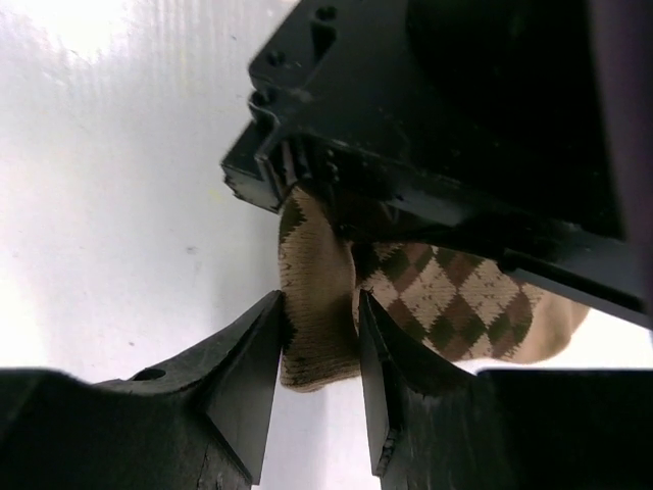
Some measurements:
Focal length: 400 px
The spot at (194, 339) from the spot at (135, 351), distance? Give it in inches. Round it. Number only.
1
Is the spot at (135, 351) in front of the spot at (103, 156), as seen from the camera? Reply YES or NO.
NO.
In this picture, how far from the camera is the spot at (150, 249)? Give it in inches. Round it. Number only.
6
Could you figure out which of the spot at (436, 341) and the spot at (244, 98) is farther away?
spot at (436, 341)
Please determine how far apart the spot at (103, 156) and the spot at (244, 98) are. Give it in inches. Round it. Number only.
2
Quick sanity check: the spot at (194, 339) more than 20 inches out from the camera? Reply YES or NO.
NO.
